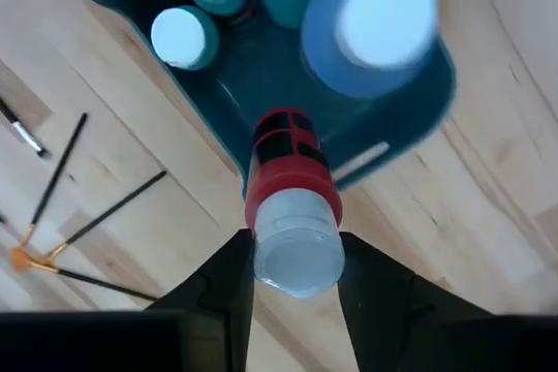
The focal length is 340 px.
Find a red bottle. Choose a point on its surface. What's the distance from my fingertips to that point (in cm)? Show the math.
Where the fingertips would meet: pixel (298, 244), depth ≈ 10.9 cm
Red bottle: pixel (290, 191), depth ≈ 10.6 cm
Ahead = object depth - fingertip depth = 10.6 - 10.9 = -0.3 cm
Right of the fingertips ≈ -0.3 cm
Down from the fingertips ≈ -1.7 cm
Straight-line distance = √(ahead² + right² + down²) = √((-0.3)² + (-0.3)² + (-1.7)²) = 1.8 cm
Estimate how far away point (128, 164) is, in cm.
29.9
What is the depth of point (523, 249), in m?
0.294
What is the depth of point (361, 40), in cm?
10.6
